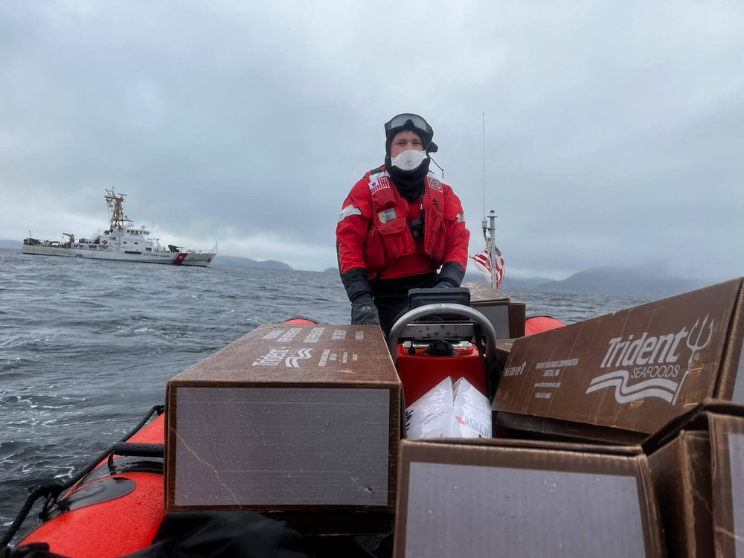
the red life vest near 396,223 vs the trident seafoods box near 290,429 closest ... The trident seafoods box
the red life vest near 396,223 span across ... 0.38m
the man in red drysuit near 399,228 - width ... 0.53m
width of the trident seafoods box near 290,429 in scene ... 0.38m
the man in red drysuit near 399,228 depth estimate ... 2.19m
